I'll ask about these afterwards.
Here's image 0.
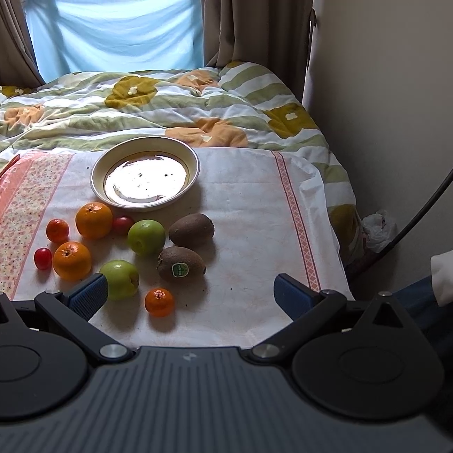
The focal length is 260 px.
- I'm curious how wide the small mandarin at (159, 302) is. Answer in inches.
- 1.5in
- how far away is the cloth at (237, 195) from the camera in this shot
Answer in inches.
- 17.7in
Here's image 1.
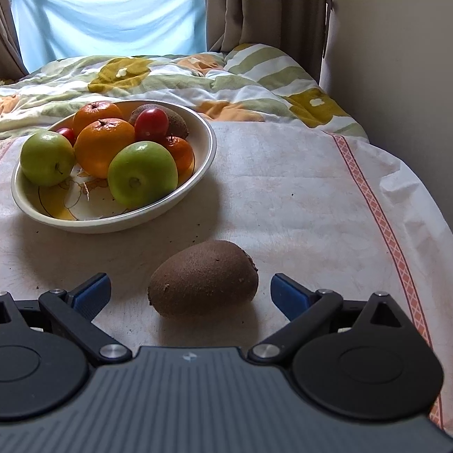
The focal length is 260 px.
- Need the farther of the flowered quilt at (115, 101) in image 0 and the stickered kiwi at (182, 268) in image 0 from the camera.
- The flowered quilt
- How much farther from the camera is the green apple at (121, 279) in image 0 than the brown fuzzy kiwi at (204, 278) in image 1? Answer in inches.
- 6.8in
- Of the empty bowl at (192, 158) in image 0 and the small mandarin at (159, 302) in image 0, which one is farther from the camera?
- The empty bowl
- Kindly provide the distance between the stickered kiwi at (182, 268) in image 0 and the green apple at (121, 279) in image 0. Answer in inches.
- 3.1in
